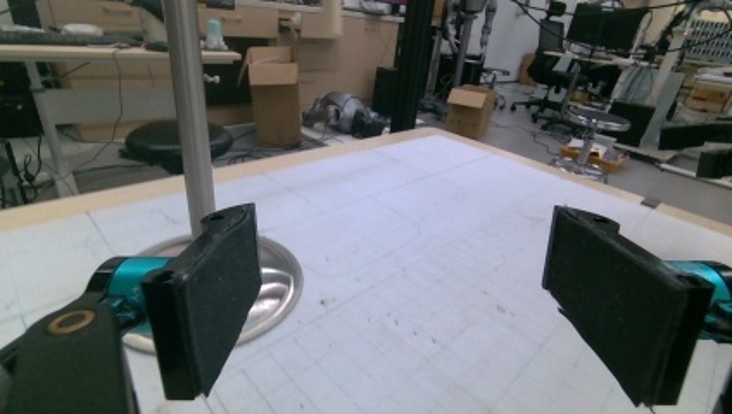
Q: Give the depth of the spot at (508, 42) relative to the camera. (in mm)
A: 3899 mm
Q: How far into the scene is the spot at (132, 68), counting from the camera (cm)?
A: 201.8 cm
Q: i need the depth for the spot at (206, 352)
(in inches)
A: 2.7 in
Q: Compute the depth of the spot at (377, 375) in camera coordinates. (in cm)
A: 24.3 cm
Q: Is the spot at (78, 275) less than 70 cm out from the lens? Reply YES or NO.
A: YES
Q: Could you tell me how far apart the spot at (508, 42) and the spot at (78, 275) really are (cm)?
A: 437.0 cm
